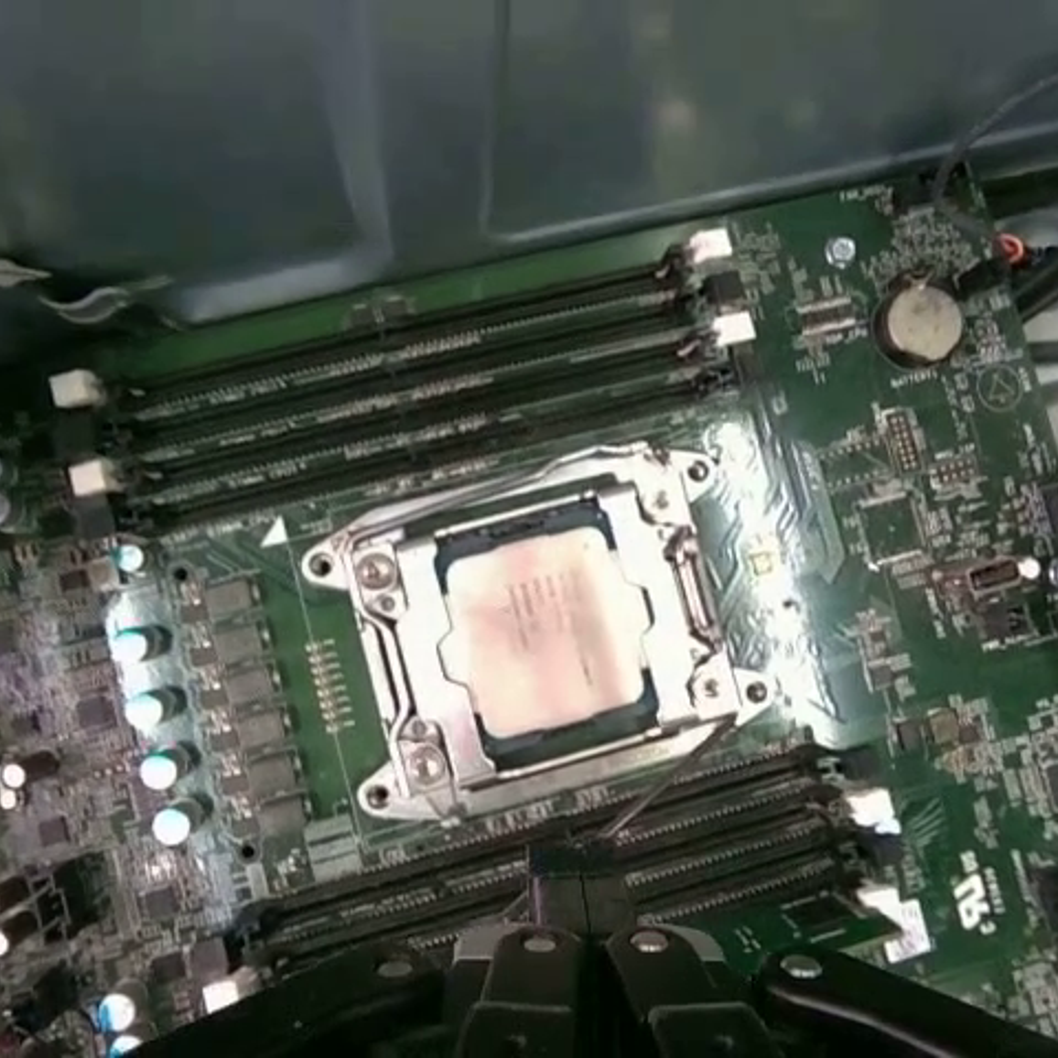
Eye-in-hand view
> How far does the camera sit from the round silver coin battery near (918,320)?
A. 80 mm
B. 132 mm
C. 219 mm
C
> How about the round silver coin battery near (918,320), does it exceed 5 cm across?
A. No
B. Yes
A
